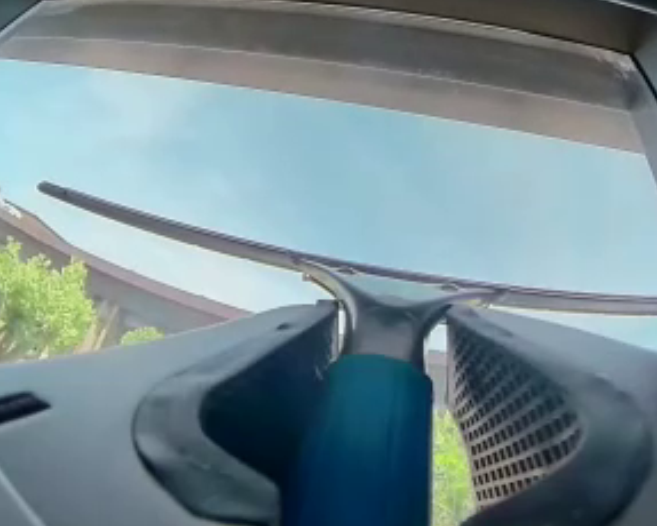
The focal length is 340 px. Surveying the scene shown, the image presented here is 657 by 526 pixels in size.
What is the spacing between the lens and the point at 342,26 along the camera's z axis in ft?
0.931

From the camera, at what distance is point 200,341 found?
0.089 m

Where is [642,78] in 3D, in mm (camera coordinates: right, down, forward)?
(275, -141, 196)

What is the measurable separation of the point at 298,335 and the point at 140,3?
0.430 m

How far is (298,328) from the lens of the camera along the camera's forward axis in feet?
0.345

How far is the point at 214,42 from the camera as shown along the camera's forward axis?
1.023 ft

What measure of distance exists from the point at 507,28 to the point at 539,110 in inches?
3.31

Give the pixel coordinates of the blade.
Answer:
(262, 252)

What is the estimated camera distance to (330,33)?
28.7 cm

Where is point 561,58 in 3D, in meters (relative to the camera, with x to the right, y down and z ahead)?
(0.223, -0.183, 0.240)

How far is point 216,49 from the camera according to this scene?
0.311 metres

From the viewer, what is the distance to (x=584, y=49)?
0.729 ft

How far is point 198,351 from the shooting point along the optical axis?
3.37 inches
